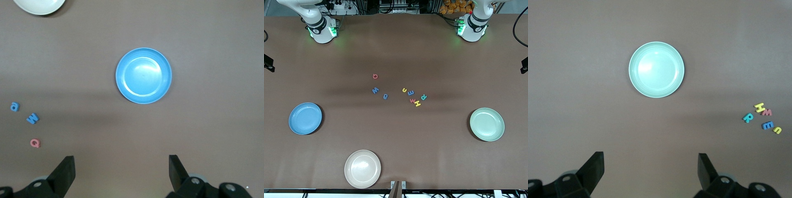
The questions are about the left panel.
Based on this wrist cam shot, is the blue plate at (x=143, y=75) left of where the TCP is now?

no

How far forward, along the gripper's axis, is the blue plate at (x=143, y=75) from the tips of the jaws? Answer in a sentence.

In the pointing direction, the distance still to close between the jaws and the blue plate at (x=143, y=75) is 0.433 m.

